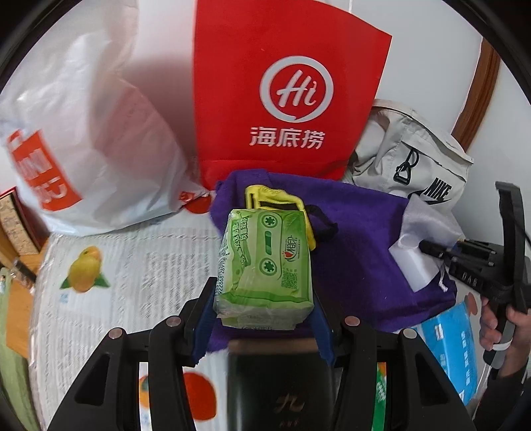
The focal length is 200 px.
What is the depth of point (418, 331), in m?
0.18
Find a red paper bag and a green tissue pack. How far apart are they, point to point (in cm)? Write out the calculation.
Red paper bag: pixel (289, 99), depth ≈ 19.4 cm
Green tissue pack: pixel (265, 259), depth ≈ 10.6 cm
Difference in the image plane ≈ 16.4 cm
Depth difference = 19.4 − 10.6 = 8.8 cm
Total distance = √(difference in the image plane² + depth difference²) = √(16.4² + 8.8²) = 18.6 cm
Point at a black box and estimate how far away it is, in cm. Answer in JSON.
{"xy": [282, 391], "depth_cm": 10.4}
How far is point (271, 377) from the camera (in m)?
0.11
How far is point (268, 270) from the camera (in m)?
0.10
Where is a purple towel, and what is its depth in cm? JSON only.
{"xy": [358, 252], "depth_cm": 25.1}
